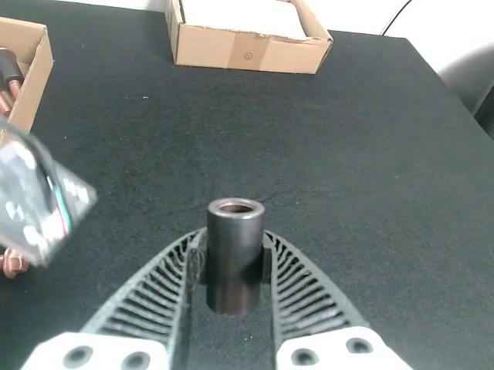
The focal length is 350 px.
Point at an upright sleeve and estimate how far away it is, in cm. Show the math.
Pixel: (235, 231)
Endpoints: (231, 314), (237, 197)
Apparent span = √((237 − 231)² + (314 − 197)²) = 117 px
Actual span ≈ 4.1 cm
Distance from the camera = focal length × actual span / apparent span = 350 × 4.1 / 117 = 12.3 cm
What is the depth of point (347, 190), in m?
0.360
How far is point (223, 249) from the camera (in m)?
0.118
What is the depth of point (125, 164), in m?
0.310
